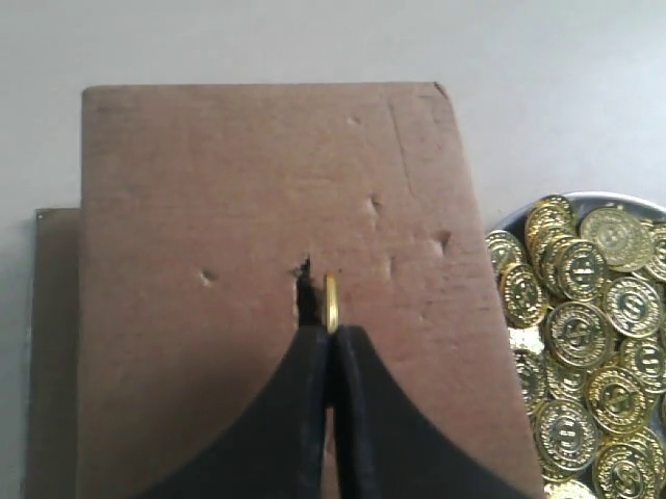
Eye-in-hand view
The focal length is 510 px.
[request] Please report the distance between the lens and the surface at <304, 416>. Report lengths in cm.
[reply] 7.8cm
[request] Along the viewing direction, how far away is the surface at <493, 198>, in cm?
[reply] 30.7cm
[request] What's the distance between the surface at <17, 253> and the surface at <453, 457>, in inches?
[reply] 10.2in
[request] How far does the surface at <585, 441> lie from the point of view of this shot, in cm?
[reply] 26.2cm
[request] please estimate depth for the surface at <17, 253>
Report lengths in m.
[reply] 0.260m
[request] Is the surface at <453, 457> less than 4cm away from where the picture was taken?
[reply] No
